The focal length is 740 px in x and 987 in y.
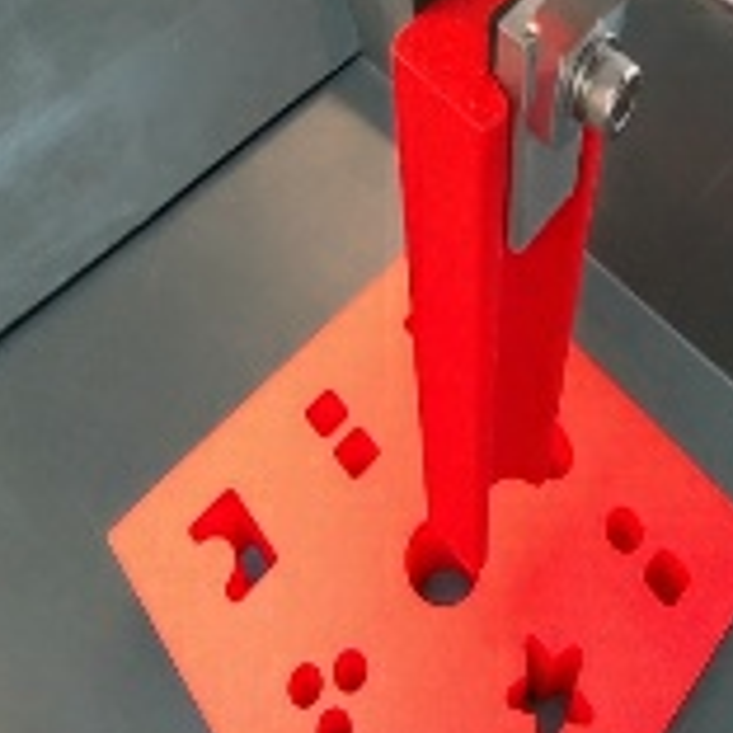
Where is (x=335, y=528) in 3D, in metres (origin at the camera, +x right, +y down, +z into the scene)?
(-0.014, 0.058, 0.362)

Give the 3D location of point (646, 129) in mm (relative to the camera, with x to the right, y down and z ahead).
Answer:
(167, -106, 418)

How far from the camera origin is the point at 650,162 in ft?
1.390

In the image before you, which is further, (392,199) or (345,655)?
(392,199)

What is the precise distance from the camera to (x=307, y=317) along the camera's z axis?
0.484 metres

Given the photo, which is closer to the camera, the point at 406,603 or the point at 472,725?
the point at 472,725

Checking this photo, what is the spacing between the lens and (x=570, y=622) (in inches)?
12.95

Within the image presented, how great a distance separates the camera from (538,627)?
0.330m

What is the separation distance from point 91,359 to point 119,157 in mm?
110

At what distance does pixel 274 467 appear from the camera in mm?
380

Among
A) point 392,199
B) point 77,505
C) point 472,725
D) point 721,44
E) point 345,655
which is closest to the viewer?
point 472,725

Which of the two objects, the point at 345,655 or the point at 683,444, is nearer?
the point at 345,655

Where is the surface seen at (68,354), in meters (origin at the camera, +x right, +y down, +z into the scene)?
(-0.188, -0.006, 0.488)

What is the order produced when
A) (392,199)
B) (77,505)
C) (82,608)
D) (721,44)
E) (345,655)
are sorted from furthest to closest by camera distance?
(392,199), (77,505), (82,608), (721,44), (345,655)

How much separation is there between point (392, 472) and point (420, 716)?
90 mm

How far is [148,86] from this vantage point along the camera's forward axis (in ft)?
1.725

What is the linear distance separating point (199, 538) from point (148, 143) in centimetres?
24.4

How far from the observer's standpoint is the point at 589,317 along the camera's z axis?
1.515 ft

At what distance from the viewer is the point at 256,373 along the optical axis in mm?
467

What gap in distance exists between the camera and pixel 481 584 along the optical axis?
1.118 feet

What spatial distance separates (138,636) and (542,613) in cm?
21.1

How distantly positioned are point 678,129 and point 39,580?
40.4 cm

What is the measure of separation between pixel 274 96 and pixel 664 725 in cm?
42.1
